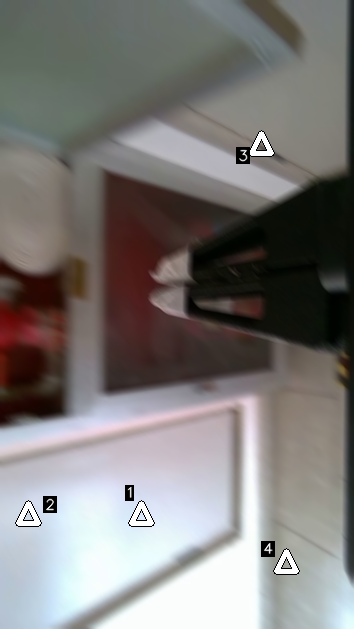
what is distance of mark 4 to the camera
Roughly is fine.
135 cm.
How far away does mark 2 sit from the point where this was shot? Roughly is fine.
85 cm.
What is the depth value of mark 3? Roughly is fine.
80 cm.
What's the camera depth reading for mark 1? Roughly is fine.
106 cm.
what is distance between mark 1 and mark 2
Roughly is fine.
38 cm.
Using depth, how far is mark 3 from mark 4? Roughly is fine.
162 cm.
